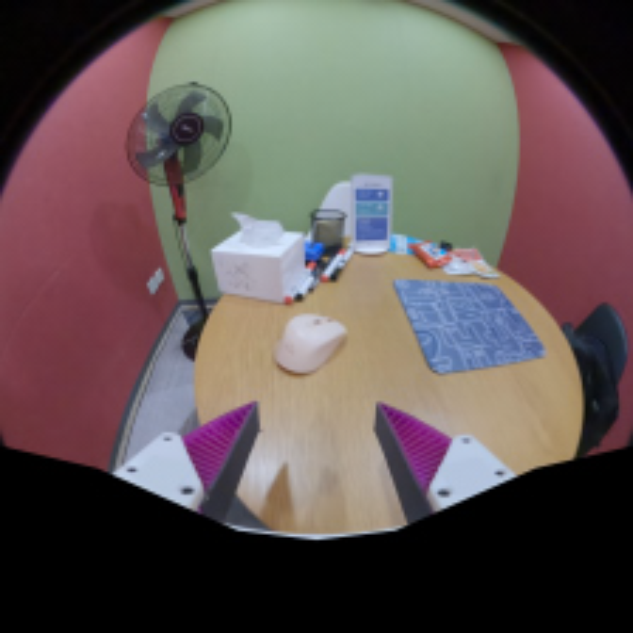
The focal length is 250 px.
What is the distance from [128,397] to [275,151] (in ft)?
4.915

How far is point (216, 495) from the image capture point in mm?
71

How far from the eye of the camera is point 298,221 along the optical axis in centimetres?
133.3

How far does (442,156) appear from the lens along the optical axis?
1.072m

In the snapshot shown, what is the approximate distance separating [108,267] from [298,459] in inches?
47.22

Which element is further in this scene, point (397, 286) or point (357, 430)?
point (397, 286)

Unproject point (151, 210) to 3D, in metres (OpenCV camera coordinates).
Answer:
(-1.002, -0.636, 1.139)

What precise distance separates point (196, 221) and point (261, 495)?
4.758 feet

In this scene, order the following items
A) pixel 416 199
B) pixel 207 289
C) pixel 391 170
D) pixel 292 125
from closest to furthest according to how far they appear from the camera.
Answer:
pixel 292 125
pixel 391 170
pixel 416 199
pixel 207 289

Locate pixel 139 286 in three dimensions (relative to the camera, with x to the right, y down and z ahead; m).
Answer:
(-1.001, -0.163, 1.127)

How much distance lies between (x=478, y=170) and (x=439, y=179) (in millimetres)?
329

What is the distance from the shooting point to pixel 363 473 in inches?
8.41

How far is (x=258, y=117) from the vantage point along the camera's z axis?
3.028 ft

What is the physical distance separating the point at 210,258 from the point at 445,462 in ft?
5.165

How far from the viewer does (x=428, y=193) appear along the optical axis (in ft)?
4.043

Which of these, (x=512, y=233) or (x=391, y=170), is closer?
(x=391, y=170)

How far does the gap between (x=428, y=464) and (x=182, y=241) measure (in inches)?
46.88

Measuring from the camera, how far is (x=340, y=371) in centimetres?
32.3

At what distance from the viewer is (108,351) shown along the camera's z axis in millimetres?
837

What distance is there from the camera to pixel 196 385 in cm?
30.0

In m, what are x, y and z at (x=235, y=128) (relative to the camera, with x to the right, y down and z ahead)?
(-0.419, -0.969, 0.948)

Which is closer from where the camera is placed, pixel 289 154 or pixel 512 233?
pixel 289 154

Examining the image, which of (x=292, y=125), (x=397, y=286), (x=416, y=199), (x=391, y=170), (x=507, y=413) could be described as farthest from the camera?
(x=416, y=199)
